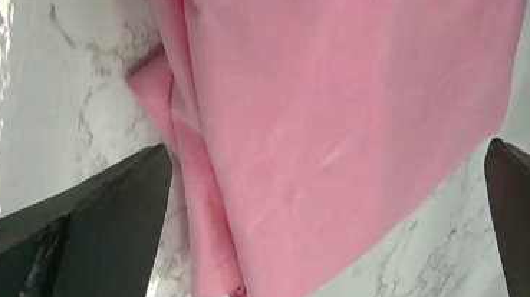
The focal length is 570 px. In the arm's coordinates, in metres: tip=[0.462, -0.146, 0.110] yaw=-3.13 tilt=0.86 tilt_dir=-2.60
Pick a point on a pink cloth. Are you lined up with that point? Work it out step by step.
Pink cloth: at (338, 0)
Spot straight below the gripper: (183, 74)
Offset right in the image: about 0.071 m
Offset up in the image: about 0.009 m
Image right, in the arm's axes = (cos(yaw), sin(yaw)) = (cos(-3.13), sin(-3.13)) = (-1.000, -0.012)
Image up, in the arm's axes = (-sin(yaw), cos(yaw)) = (0.012, -1.000)
Move = offset right * image right + offset up * image up = 0.071 * (-1.000, -0.012) + 0.009 * (0.012, -1.000) = (-0.071, -0.010) m
New position = tip + move = (0.462, -0.146) + (-0.071, -0.010) = (0.391, -0.156) m
Length of the move = sqrt((-0.071)^2 + (-0.010)^2) = 0.072 m
Lined up (within 0.02 m)? 0.072 >= 0.02, so no
